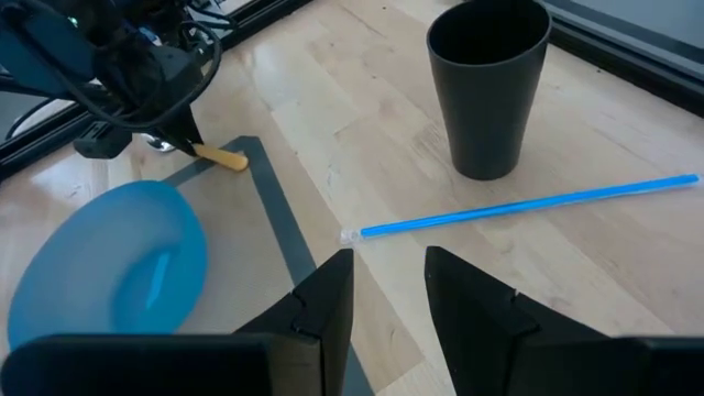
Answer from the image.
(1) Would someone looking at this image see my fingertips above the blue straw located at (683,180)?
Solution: no
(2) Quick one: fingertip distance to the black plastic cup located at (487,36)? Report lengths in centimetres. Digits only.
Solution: 22.9
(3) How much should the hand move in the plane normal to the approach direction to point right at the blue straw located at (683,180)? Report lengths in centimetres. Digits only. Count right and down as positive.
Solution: [23.5, 2.3]
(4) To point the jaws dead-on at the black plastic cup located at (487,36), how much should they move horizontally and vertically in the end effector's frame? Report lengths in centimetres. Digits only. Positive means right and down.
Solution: [9.0, -7.7]
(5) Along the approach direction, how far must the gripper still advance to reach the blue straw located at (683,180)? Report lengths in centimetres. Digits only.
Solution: 15.6
